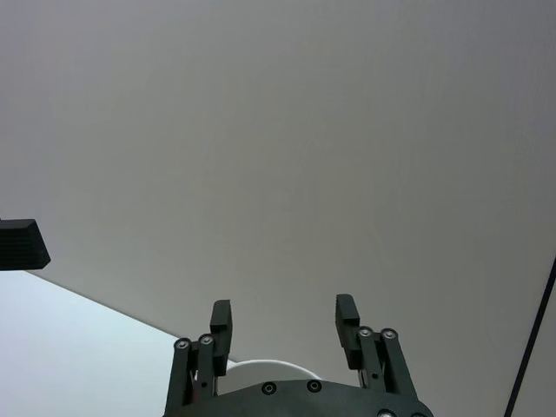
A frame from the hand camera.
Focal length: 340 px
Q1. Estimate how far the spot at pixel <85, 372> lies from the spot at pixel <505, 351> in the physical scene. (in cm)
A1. 40.0

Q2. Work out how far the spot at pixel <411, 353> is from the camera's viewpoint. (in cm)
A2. 30.4

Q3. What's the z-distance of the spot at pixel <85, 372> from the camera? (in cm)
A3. 36.1

